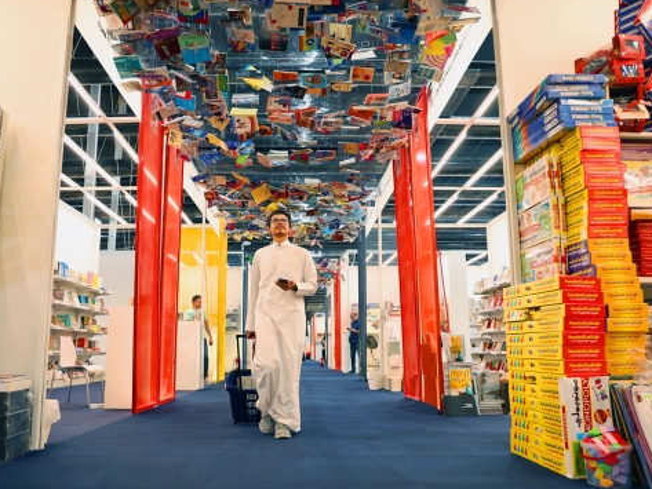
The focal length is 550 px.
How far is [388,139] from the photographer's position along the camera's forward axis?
6.79 metres

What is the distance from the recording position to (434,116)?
6870 millimetres

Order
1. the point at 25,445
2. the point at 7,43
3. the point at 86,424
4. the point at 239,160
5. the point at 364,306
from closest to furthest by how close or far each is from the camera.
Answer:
the point at 25,445, the point at 7,43, the point at 86,424, the point at 239,160, the point at 364,306

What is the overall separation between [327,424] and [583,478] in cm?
231

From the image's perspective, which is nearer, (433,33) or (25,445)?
(25,445)

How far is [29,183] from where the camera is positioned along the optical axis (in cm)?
350

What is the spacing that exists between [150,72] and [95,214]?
11.3 m

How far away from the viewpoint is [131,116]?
7.52 meters

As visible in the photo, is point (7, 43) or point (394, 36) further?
point (394, 36)

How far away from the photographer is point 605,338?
109 inches

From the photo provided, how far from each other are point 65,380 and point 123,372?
4.91 meters

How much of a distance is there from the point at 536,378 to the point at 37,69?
368cm

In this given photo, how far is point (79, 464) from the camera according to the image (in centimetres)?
279

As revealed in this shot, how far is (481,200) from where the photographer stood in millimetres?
13983

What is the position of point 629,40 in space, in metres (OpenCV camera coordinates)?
(1.74, -1.17, 3.26)

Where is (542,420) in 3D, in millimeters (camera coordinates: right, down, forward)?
(1078, 882, 2792)

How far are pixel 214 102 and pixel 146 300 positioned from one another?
211 cm

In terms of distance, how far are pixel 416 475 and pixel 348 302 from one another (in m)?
11.6

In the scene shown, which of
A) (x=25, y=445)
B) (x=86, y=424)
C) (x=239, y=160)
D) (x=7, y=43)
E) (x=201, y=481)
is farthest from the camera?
(x=239, y=160)

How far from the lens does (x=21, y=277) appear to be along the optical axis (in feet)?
11.1

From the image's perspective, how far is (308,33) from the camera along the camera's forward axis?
4521 millimetres

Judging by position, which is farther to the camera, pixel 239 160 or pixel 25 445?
pixel 239 160

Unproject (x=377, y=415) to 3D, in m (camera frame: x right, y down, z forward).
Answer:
(0.48, 1.62, 5.21)
